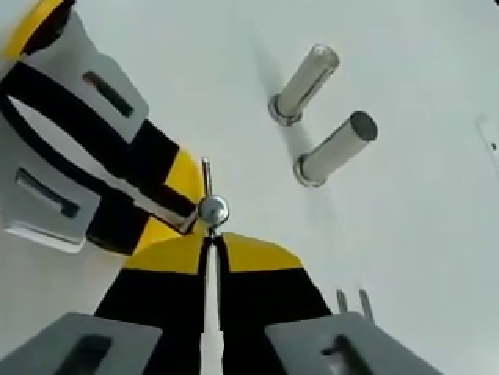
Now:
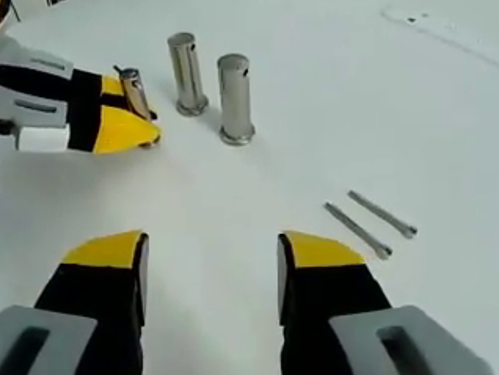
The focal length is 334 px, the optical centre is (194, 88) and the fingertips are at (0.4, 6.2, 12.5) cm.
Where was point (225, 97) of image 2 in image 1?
[330, 142]
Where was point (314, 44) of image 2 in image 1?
[414, 116]
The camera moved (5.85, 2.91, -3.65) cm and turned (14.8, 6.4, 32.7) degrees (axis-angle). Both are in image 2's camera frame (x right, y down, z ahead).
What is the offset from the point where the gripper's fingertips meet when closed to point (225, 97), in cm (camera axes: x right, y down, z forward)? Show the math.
Same point in image 1: (330, 142)
Lens distortion: too large to triangulate
Depth ≈ 21.8 cm
Right of the camera = (x − centre x) × depth ÷ focal length = (225 − 194) × 21.8 ÷ 334 = 2.0 cm
Down from the camera = (y − centre y) × depth ÷ focal length = (97 − 88) × 21.8 ÷ 334 = 0.6 cm
Offset = (right, down, depth) − fingertips = (2.0, 0.6, 21.8) − (0.4, 6.2, 12.5) = (1.6, -5.6, 9.3) cm
Between the fingers? no
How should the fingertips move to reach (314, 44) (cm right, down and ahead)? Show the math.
Same point in image 1: (414, 116)
Lens distortion: too large to triangulate
Depth ≈ 32.9 cm
Right of the camera ≈ 12.5 cm
Down from the camera ≈ -4.6 cm
Offset = (right, down, depth) − fingertips = (12.5, -4.6, 32.9) − (0.4, 6.2, 12.5) = (12.1, -10.8, 20.4) cm
Between the fingers? no
